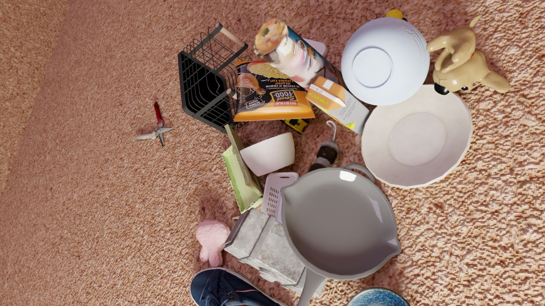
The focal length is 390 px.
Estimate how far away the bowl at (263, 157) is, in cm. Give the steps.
Edges: (246, 164), (294, 145)
Real span parallel to the image plane ~ 11.0 cm
Span in the image = sqrt((294 - 246)**2 + (164 - 145)**2) = 52 px
Distance = focal length * real span / span in the image = 390 * 11.0 / 52 = 82.5 cm
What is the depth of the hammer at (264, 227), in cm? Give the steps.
Edges: (328, 120), (284, 287)
Real span parallel to the image plane ~ 31.8 cm
Span in the image = sqrt((328 - 284)**2 + (287 - 120)**2) = 173 px
Distance = focal length * real span / span in the image = 390 * 31.8 / 173 = 71.7 cm
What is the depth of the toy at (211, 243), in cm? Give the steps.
Edges: (213, 220), (213, 267)
Real span parallel to the image plane ~ 10.8 cm
Span in the image = 267 - 220 = 47 px
Distance = focal length * real span / span in the image = 390 * 10.8 / 47 = 89.6 cm
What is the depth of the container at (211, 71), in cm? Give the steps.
Edges: (218, 22), (202, 122)
Real span parallel to the image plane ~ 25.2 cm
Span in the image = sqrt((218 - 202)**2 + (122 - 22)**2) = 101 px
Distance = focal length * real span / span in the image = 390 * 25.2 / 101 = 97.3 cm
